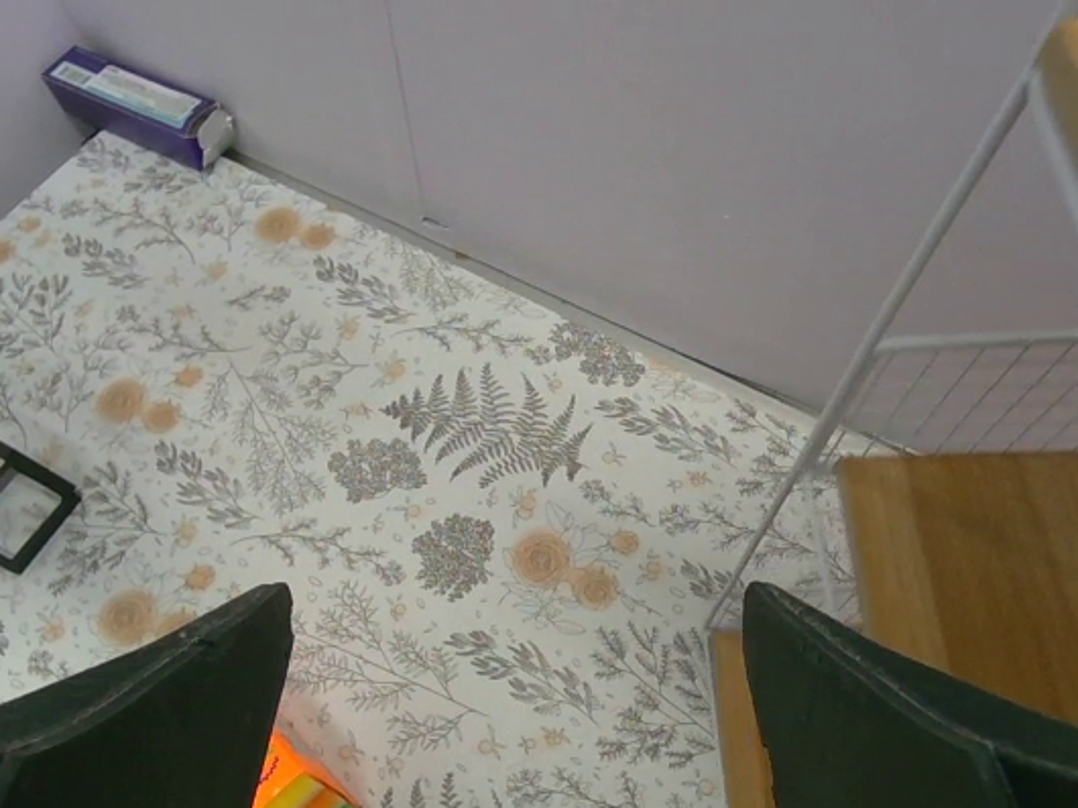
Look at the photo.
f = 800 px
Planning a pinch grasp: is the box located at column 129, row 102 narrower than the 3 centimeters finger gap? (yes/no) No
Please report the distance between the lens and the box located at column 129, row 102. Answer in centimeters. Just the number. 69.5
